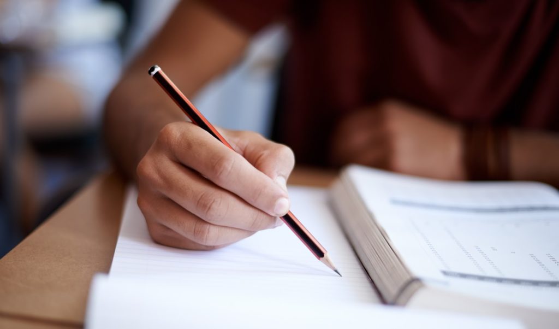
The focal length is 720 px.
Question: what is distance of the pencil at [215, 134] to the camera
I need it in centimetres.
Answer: Estimated at 43.7 centimetres.

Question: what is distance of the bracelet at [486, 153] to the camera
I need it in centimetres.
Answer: Estimated at 63.6 centimetres.

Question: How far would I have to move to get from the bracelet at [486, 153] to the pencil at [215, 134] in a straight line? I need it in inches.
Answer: roughly 11.7 inches

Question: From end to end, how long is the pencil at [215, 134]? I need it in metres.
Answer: It comes to about 0.166 metres.

